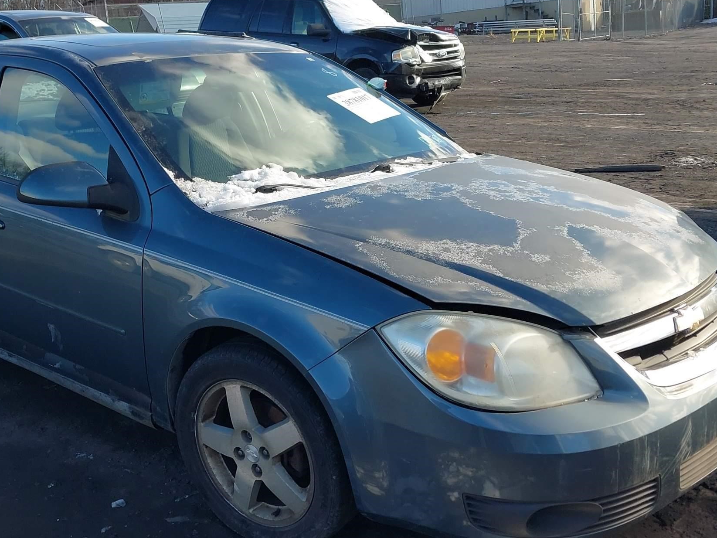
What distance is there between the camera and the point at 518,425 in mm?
2293

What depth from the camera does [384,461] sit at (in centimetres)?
242

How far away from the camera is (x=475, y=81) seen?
19739mm

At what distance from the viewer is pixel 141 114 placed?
3.27 m

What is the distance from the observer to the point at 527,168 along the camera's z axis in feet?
12.3

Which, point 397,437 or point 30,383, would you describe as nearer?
point 397,437

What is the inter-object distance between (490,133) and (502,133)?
164 millimetres

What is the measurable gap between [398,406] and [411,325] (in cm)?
23

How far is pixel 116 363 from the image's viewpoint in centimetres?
317

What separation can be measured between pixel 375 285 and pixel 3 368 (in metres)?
2.89

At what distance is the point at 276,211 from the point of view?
294 cm

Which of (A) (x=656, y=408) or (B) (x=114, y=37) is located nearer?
(A) (x=656, y=408)

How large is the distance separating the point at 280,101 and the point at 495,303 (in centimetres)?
170

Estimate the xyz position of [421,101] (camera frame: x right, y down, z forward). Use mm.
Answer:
(1028, -2775, 14127)

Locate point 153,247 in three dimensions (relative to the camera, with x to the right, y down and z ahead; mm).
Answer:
(-724, -76, 2926)

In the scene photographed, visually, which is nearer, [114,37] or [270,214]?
[270,214]

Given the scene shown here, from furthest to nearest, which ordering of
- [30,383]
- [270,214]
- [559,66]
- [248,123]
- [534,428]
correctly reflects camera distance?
[559,66] → [30,383] → [248,123] → [270,214] → [534,428]

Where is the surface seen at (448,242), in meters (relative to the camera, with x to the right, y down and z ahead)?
(0.28, -0.09, 2.73)

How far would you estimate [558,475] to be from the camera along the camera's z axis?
2.29 m

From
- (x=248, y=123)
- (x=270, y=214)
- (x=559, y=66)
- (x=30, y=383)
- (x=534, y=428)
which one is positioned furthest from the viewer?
(x=559, y=66)

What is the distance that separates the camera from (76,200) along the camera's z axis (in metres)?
3.00

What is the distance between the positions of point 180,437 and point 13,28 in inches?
392

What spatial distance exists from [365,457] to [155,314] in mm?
957
